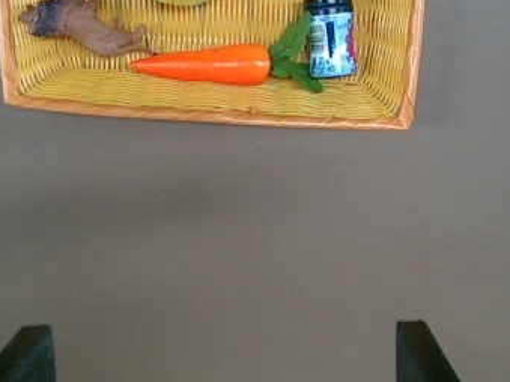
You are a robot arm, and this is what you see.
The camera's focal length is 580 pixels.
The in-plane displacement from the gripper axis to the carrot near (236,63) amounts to 0.013 meters to the left and 0.066 meters up.
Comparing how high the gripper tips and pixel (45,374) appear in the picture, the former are higher.
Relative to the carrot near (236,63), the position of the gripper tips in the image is lower.
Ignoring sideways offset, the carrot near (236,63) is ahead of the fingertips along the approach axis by 0.424 meters.
